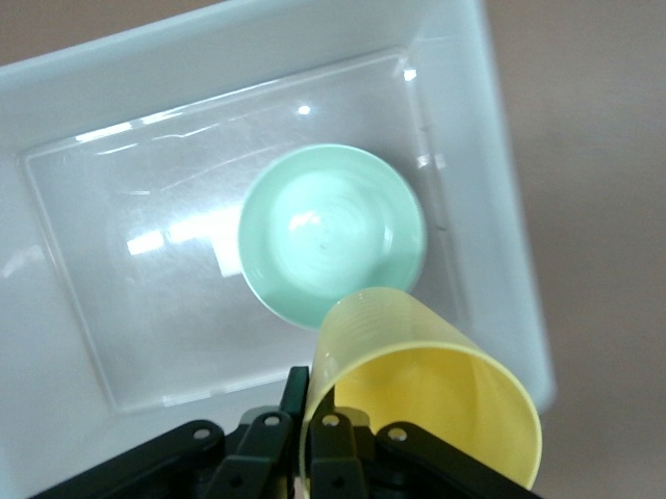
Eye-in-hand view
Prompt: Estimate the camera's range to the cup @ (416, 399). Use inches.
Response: The camera is 7.8 inches from the cup @ (416, 399).

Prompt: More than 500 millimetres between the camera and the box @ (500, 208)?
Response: Nope

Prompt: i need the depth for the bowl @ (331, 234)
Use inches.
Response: It's 12.2 inches away.

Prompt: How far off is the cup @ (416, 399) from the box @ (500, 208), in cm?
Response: About 10.8 centimetres apart.

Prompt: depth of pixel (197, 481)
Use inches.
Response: The camera is 4.3 inches from pixel (197, 481).

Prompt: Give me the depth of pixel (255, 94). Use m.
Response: It's about 0.296 metres away.

